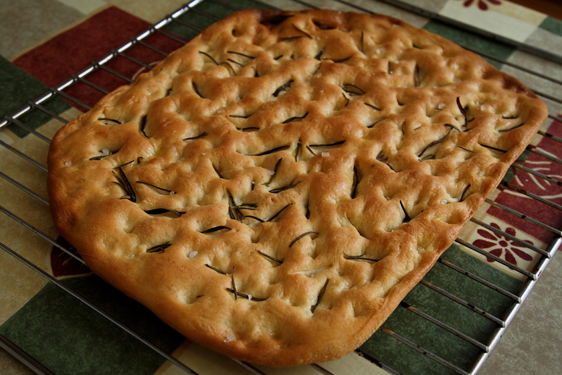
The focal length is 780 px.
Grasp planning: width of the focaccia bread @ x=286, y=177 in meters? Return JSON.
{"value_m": 0.220}
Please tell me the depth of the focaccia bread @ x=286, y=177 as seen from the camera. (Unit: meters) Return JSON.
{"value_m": 0.484}
